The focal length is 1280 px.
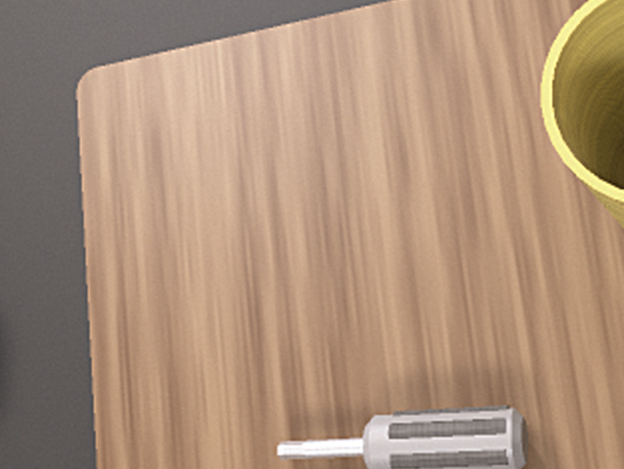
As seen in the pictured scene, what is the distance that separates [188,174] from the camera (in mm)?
505

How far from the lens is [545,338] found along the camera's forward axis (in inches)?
17.50

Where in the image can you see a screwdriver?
(431, 444)

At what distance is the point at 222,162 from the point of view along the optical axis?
0.501 meters

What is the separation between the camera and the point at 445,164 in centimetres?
47.2

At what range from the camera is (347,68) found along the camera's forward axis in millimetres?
494

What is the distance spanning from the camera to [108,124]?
0.521m

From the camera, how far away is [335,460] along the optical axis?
0.458 meters

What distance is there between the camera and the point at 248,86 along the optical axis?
506mm
